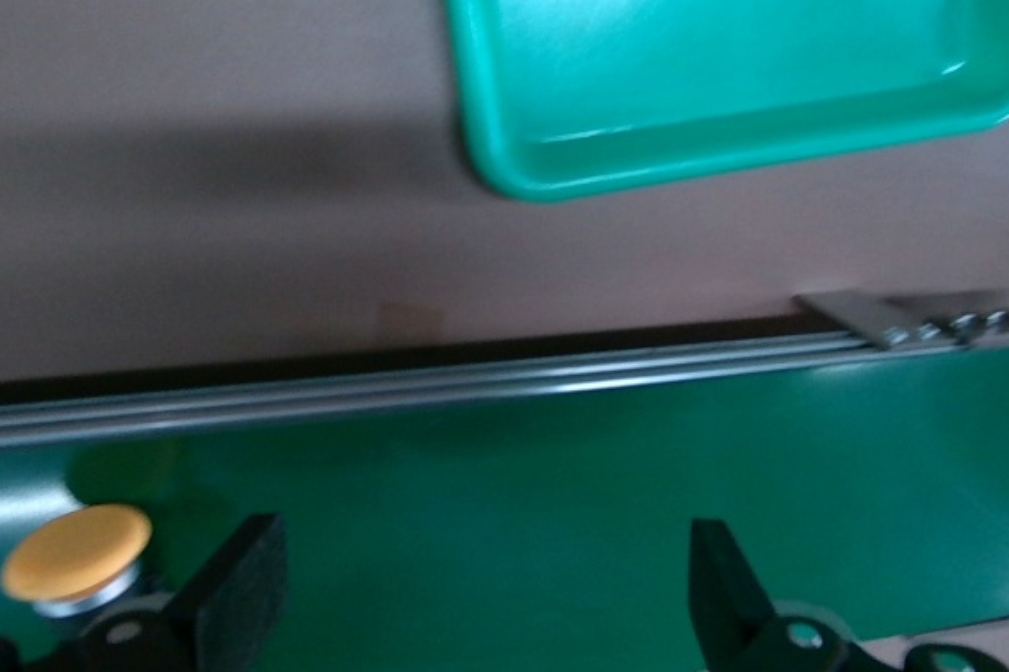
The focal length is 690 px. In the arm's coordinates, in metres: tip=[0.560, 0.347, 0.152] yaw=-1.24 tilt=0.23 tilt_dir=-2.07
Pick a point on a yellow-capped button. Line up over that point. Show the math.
Yellow-capped button: pixel (90, 546)
Where the gripper would land: (465, 373)
Error right in the image ≈ -0.128 m
Error up in the image ≈ -0.042 m
Image right, in the arm's axes = (cos(yaw), sin(yaw)) = (cos(-1.24), sin(-1.24)) = (0.325, -0.946)
Image up, in the arm's axes = (-sin(yaw), cos(yaw)) = (0.946, 0.325)
Move = error right × image right + error up × image up = -0.128 × (0.325, -0.946) + (-0.042) × (0.946, 0.325) = (-0.081, 0.107) m
Target = tip + move = (0.560, 0.347) + (-0.081, 0.107) = (0.479, 0.454) m
Length of the move = √((-0.081)² + 0.107²) = 0.134 m
Lined up before moving (within 0.02 m)? 0.134 ≥ 0.02, so no
